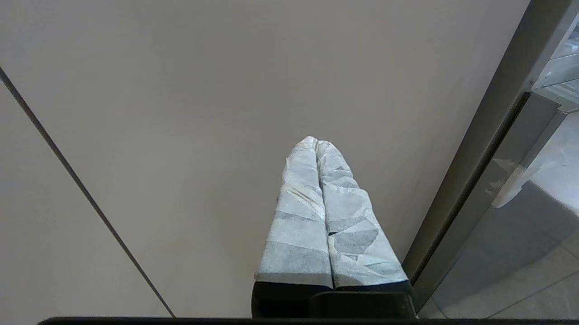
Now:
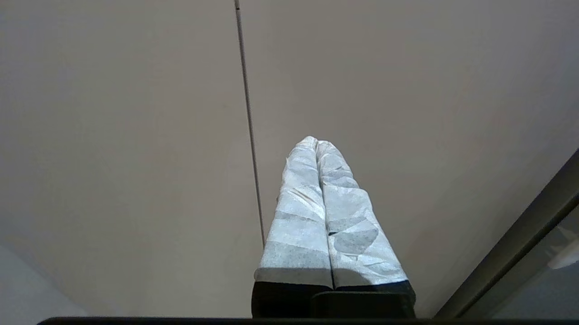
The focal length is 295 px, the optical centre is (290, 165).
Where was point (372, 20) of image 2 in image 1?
out of view
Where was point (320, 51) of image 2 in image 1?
out of view
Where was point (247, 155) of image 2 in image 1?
[36, 133]
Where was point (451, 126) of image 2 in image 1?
[371, 32]
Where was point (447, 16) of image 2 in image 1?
out of view
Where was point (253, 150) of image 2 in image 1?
[47, 121]
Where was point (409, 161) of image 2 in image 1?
[324, 103]
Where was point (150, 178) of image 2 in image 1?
out of view
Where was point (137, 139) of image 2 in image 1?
out of view
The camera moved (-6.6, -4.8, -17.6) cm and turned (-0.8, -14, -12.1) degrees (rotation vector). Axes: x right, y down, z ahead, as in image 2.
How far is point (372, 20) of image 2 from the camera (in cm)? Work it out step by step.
In image 1: out of view, so can't triangulate
Depth by eye ≈ 32.4 cm
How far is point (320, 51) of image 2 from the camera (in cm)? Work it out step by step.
In image 1: out of view, so can't triangulate
Depth by eye ≈ 34.7 cm
